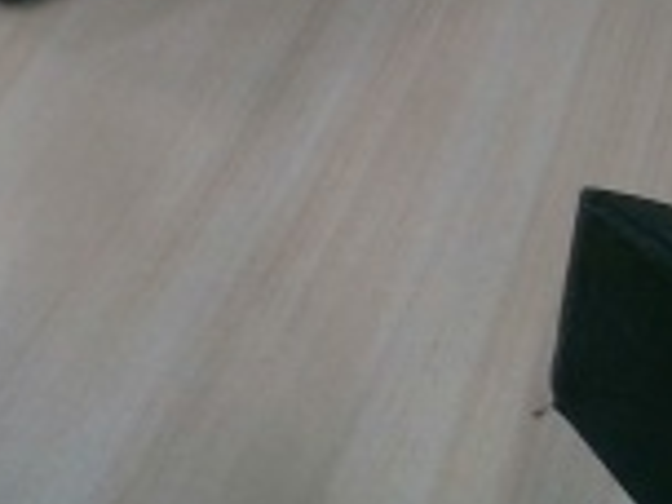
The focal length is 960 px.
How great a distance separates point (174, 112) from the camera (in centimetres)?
15.1

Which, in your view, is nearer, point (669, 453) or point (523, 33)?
point (669, 453)

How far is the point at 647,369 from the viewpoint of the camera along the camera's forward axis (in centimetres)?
9.5

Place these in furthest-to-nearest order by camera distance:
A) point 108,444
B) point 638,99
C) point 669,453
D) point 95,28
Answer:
point 638,99 > point 95,28 > point 108,444 > point 669,453

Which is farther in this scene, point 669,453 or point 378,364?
point 378,364

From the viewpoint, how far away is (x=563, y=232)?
160 mm

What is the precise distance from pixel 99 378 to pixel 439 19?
88mm

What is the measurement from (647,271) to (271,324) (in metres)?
0.060

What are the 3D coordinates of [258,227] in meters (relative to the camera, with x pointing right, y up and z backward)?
(-0.012, 0.004, -0.146)

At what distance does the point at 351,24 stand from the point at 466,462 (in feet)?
0.245

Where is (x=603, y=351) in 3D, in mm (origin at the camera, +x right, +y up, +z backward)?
(25, -9, -101)

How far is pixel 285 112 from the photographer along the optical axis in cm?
15.7

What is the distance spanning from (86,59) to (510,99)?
71mm

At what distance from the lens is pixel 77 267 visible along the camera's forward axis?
0.135 m

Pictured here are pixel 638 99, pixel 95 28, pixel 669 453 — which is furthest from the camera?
pixel 638 99

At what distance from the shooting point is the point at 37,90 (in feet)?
0.480

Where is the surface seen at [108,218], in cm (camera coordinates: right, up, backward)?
(-3.4, 0.5, -14.0)

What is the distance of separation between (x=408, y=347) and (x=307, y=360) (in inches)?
0.60

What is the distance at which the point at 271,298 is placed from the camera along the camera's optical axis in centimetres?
14.1

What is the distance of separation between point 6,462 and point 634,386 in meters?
0.074

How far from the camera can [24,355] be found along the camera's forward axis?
0.127 m

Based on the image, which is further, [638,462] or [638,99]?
[638,99]

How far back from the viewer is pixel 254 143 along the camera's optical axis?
0.152 metres
